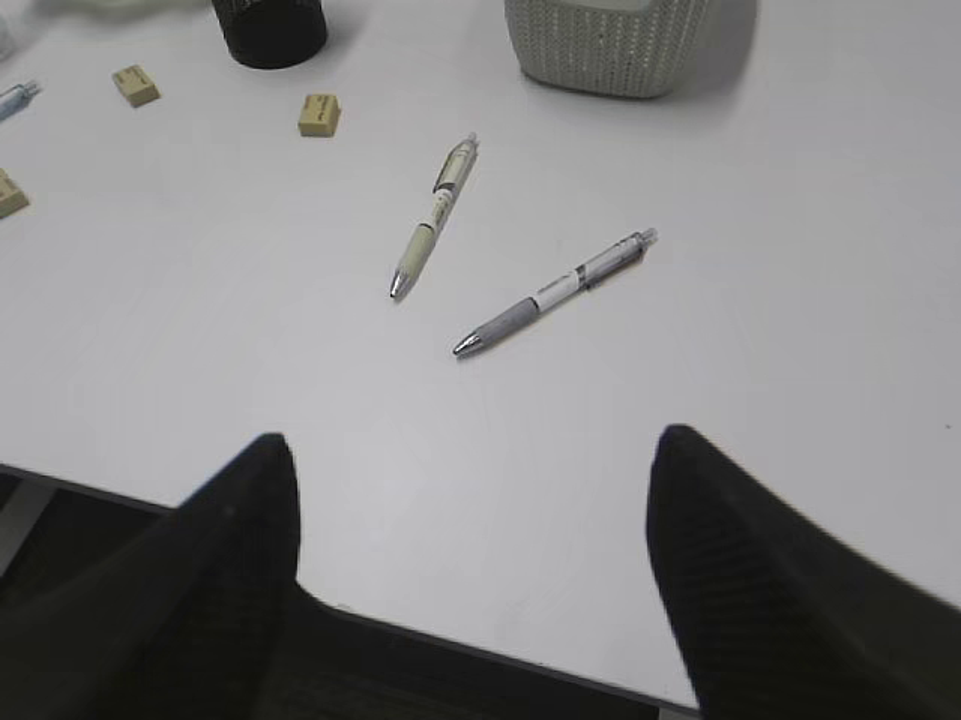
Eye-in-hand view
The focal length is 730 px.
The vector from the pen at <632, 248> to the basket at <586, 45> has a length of 15.0 cm.
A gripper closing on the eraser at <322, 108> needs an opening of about 2.6 cm.
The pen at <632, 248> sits 42.4 cm from the camera.
